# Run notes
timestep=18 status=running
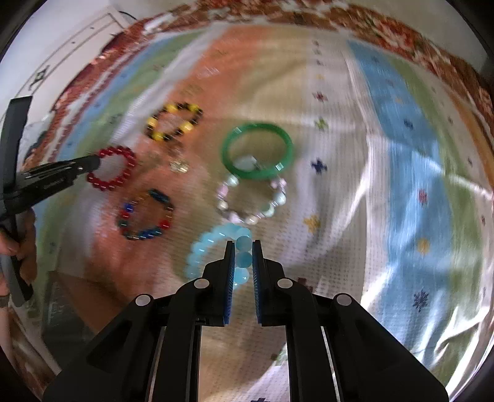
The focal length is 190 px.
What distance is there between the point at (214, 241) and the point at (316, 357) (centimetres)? 12.3 centimeters
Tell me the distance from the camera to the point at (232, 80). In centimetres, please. 24.7 centimeters
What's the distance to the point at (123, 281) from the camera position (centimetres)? 15.3 centimeters
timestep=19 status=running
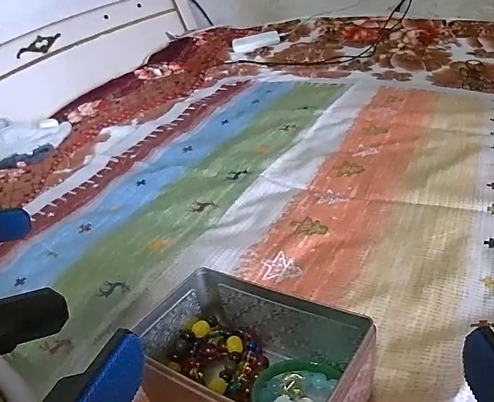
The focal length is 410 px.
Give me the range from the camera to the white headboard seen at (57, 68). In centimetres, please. 102.7 centimeters
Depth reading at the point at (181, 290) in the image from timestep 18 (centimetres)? 7.1 centimeters
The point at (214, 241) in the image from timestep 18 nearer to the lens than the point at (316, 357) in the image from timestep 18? no
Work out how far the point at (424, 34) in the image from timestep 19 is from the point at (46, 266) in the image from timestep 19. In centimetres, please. 102.7 centimeters
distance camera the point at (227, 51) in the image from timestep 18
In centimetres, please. 29.4 centimeters
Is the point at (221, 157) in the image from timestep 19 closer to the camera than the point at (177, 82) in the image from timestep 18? no
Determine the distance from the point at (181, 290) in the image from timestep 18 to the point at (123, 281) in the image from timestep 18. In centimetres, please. 13.6 centimeters
